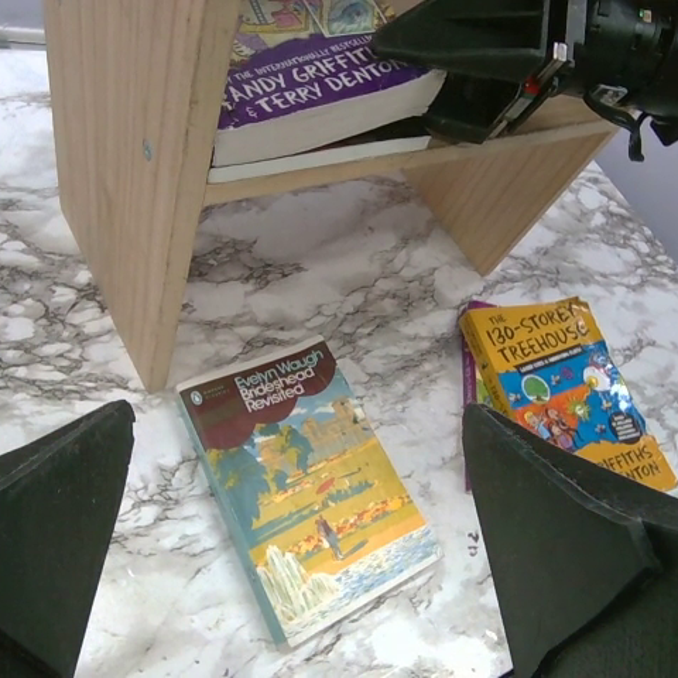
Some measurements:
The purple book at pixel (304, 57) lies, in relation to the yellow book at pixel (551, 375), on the left side of it in the image.
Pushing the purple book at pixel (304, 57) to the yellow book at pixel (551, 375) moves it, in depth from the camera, farther
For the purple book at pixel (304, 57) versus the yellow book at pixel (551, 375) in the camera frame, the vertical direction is up.
